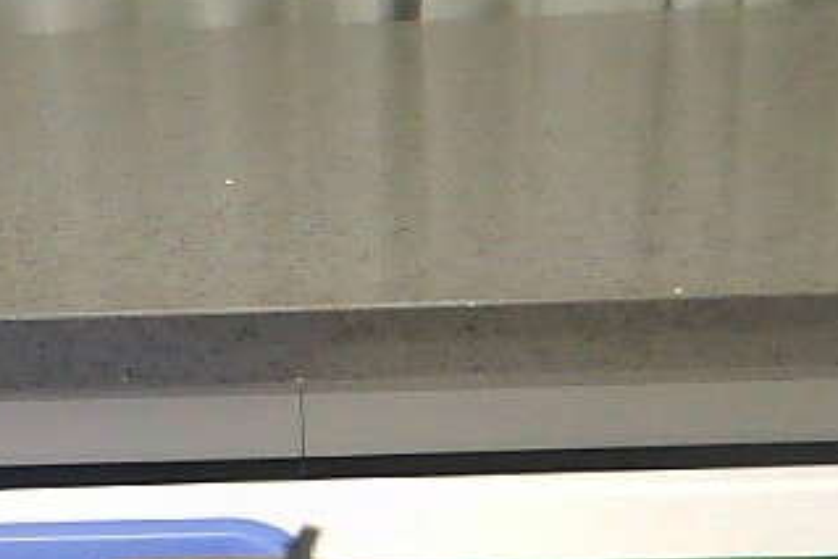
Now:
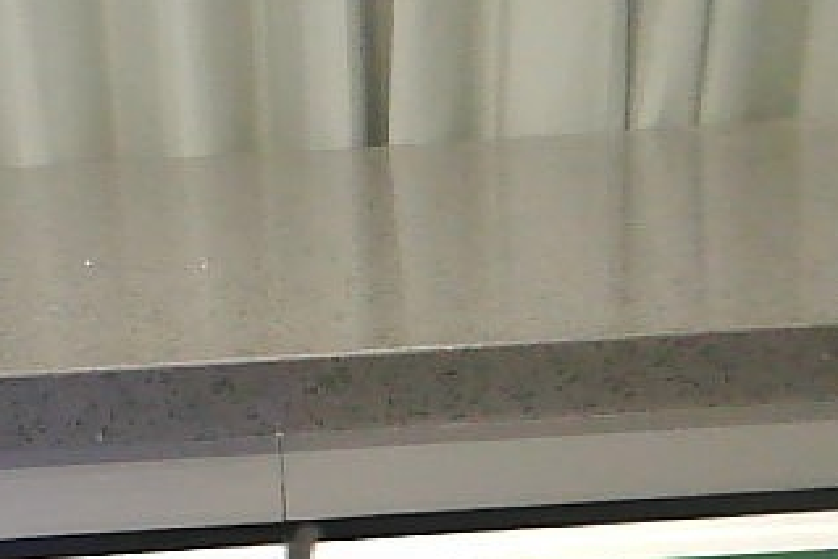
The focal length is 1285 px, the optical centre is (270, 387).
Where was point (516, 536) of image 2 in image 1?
[527, 482]
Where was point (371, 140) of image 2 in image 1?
[404, 13]
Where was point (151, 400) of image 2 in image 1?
[175, 344]
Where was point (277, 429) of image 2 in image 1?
[298, 374]
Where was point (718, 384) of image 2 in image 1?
[737, 344]
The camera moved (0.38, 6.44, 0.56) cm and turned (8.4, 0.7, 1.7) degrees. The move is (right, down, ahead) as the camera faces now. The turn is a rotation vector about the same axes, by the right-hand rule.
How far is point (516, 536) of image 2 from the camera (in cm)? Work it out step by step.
Same point in image 1: (527, 482)
Lens distortion: small
Without the rotation = (527, 482) rotated by (-8.4, -0.7, -1.7) degrees = (522, 667)
Parallax in y = 667 - 536 = 131 px
Pixels from centre = 667 - 387 = 280 px
Depth = (focal length · move down - pixels from centre · move ahead) / parallax = (1285 · 6.44 - 280 · 0.56) / 131 = (8275.4 - 156.8) / 131 = 8118.6 / 131 = 62.0 cm
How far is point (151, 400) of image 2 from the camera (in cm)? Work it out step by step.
Same point in image 1: (175, 344)
Lens distortion: small
Without the rotation = (175, 344) rotated by (-8.4, -0.7, -1.7) degrees = (160, 536)
Parallax in y = 536 - 400 = 136 px
Pixels from centre = 536 - 387 = 149 px
Depth = (focal length · move down - pixels from centre · move ahead) / parallax = (1285 · 6.44 - 149 · 0.56) / 136 = (8275.4 - 83.44) / 136 = 8191.96 / 136 = 60.2 cm
